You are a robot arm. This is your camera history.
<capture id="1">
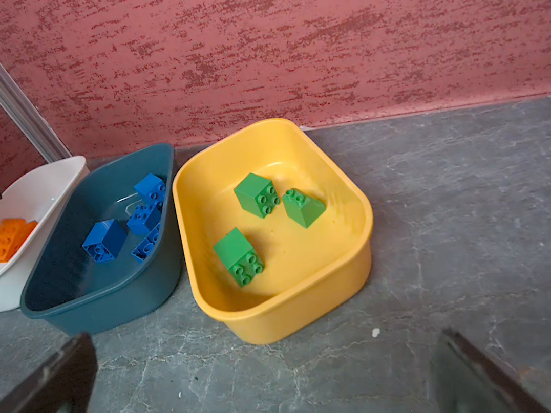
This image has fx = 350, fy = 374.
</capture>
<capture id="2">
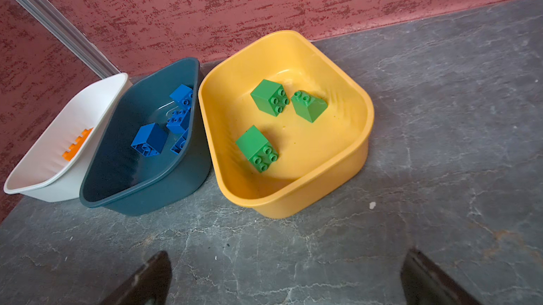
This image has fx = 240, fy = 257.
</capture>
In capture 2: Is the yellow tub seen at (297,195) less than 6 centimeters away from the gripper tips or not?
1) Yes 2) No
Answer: 2
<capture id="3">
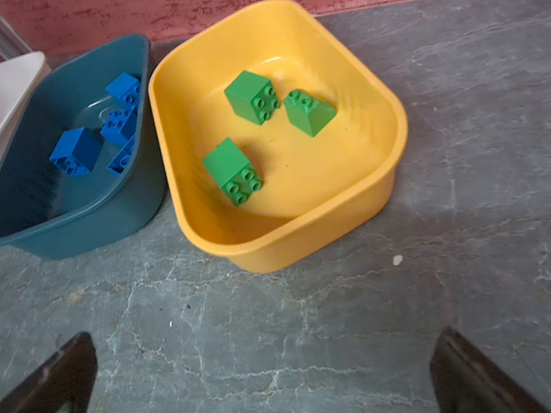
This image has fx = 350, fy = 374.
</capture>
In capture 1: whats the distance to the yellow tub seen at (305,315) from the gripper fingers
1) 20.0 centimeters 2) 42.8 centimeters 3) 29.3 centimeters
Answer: 1
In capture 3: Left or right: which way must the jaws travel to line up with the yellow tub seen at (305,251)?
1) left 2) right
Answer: 2
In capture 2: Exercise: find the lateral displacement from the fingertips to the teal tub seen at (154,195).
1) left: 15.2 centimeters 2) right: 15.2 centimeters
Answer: 1
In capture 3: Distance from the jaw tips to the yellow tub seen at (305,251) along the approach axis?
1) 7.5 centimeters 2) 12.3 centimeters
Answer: 2
